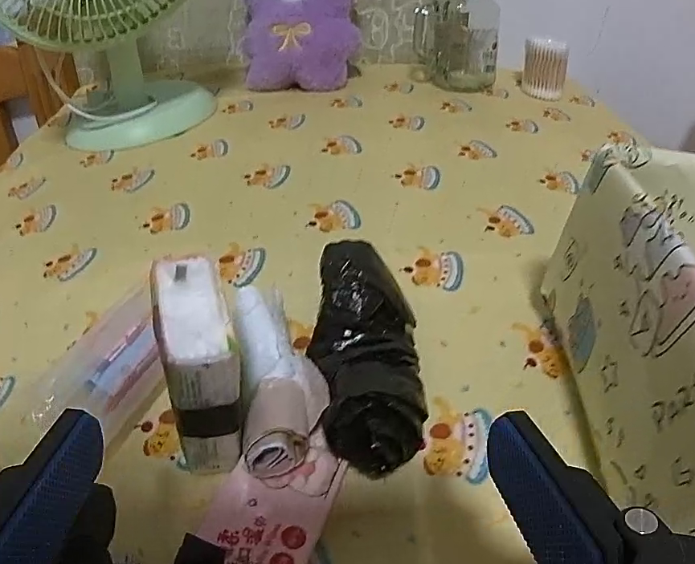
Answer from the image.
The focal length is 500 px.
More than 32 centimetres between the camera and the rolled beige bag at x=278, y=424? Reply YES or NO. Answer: NO.
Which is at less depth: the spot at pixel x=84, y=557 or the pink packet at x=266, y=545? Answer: The spot at pixel x=84, y=557.
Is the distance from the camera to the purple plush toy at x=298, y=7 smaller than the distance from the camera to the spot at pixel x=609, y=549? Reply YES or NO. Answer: NO.
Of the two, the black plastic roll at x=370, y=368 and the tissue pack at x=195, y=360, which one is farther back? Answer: The black plastic roll.
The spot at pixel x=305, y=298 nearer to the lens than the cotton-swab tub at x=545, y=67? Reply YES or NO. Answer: YES.
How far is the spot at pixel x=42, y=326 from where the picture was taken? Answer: 24.2 centimetres.
